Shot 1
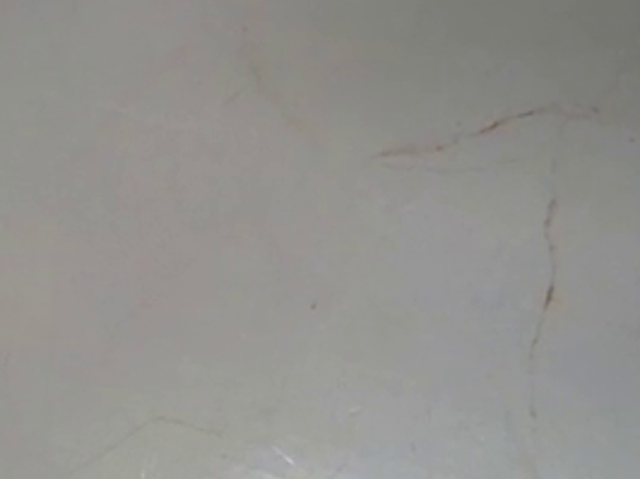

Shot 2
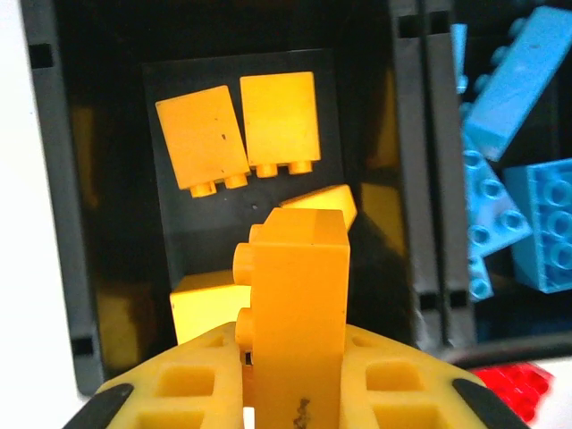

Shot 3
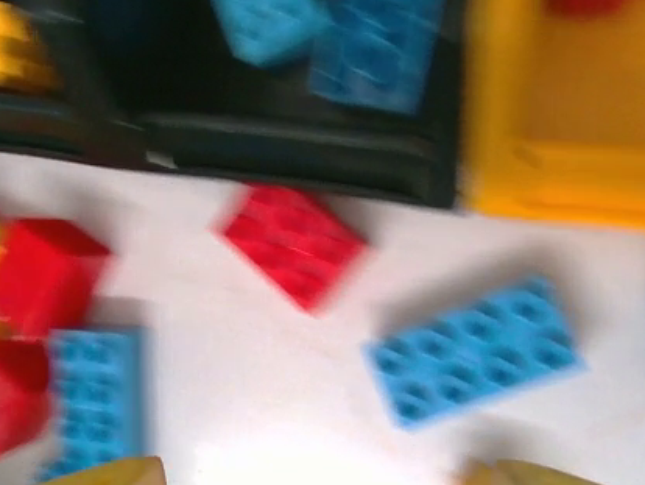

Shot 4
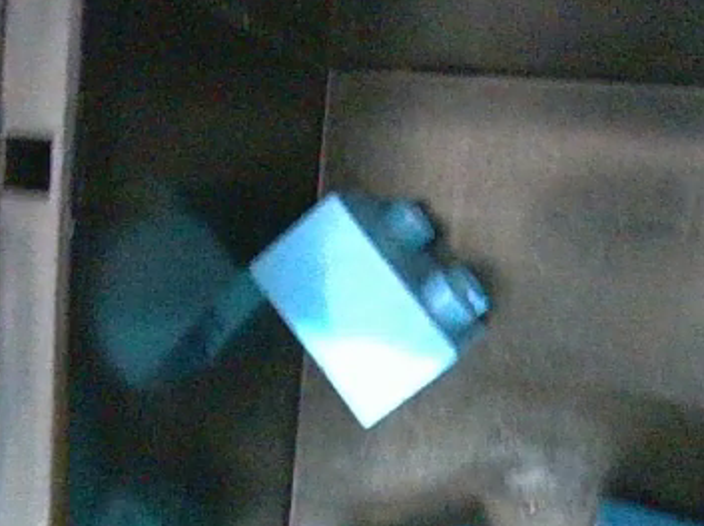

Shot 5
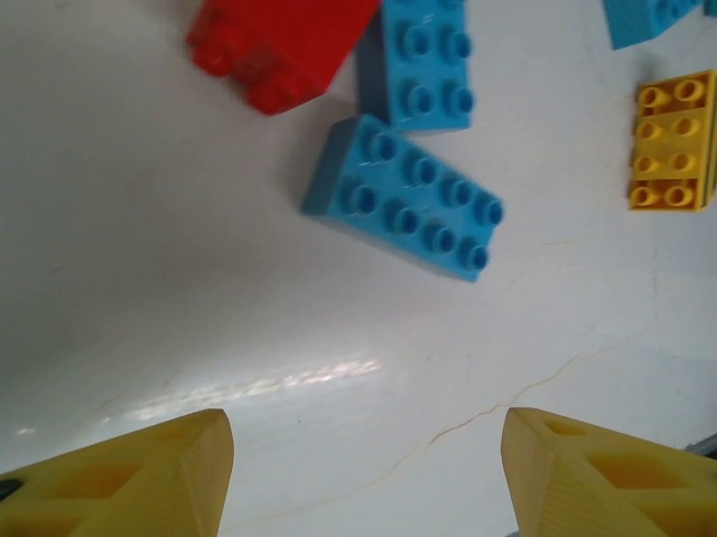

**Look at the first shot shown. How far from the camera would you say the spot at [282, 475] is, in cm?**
22.0 cm

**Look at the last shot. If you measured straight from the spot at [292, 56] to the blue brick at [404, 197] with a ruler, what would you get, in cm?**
5.2 cm

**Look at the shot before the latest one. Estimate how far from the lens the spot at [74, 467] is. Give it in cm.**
9.2 cm

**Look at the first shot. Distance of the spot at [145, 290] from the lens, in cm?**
23.8 cm

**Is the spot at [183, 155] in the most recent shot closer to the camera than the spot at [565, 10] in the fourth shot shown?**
no

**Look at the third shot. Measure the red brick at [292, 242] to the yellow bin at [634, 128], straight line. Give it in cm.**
11.9 cm

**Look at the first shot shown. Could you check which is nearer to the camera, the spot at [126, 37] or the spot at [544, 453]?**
the spot at [544, 453]

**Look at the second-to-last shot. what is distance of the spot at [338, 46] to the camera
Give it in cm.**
13.2 cm

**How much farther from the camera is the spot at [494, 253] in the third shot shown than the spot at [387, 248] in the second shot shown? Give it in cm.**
8.0 cm

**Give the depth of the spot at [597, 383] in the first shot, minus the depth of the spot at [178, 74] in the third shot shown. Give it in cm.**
-4.1 cm

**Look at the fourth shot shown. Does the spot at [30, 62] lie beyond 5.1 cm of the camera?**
yes

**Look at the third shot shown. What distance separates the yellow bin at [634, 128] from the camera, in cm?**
19.8 cm

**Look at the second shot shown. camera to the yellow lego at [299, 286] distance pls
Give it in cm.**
6.9 cm

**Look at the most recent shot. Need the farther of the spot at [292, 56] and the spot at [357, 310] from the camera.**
the spot at [357, 310]

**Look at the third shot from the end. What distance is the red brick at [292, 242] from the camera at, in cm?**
21.7 cm

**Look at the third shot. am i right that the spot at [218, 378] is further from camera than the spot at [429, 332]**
yes

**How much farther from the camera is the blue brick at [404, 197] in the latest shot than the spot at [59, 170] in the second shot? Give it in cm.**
2.8 cm

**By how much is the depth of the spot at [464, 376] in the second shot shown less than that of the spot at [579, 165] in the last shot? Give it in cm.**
14.0 cm

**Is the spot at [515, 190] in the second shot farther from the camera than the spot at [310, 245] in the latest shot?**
yes

